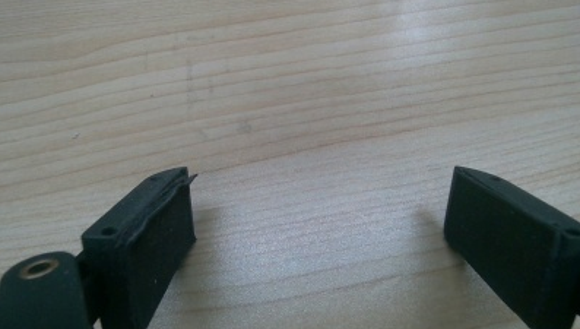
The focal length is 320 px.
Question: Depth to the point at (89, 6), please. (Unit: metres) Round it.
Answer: 0.16 m

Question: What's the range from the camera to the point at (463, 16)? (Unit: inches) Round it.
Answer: 6 in

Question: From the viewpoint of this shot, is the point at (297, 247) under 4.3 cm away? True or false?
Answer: false

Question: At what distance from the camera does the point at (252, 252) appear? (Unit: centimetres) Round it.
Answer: 10 cm

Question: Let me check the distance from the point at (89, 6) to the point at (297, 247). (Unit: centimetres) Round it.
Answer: 16 cm

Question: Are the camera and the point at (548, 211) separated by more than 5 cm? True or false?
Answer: true

